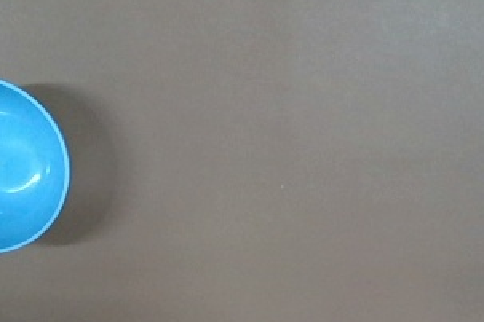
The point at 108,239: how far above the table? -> It's 0 millimeters up.
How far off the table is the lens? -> The camera is at 521 millimeters.
